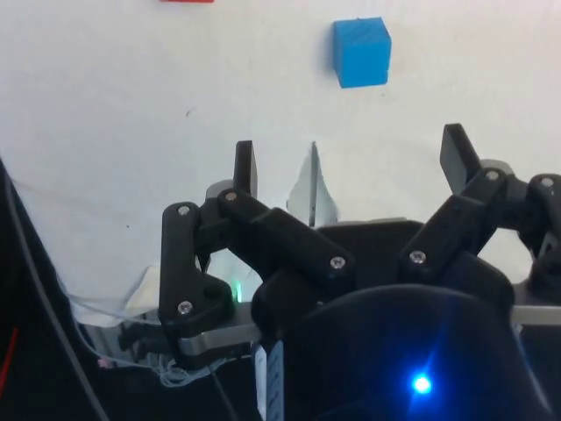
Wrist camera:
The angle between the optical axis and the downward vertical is 45 degrees.
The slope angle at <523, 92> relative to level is 0 degrees.
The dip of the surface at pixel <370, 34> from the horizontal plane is 89 degrees.
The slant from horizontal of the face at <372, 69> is 1 degree.
